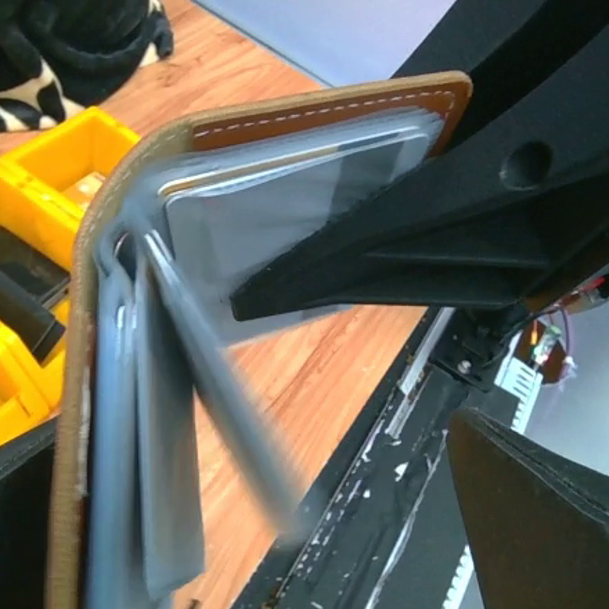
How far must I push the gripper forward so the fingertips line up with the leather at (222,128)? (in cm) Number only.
1.4
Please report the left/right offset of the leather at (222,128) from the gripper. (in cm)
0.9 left
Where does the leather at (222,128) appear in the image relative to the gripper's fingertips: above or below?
above
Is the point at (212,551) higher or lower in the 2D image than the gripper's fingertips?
lower
